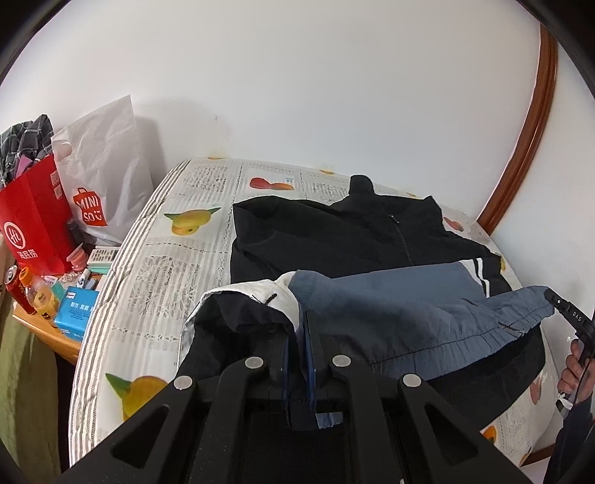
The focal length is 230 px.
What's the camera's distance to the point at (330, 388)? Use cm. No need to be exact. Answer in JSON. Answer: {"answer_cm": 7}
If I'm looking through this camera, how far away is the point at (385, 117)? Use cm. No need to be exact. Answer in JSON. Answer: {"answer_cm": 40}
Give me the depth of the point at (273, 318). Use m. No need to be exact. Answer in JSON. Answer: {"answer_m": 0.11}
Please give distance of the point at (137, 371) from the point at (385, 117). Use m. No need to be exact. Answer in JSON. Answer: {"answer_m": 0.59}
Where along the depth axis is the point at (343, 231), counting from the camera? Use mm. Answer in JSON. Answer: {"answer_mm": 327}
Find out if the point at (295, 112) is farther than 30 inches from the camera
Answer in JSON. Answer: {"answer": false}
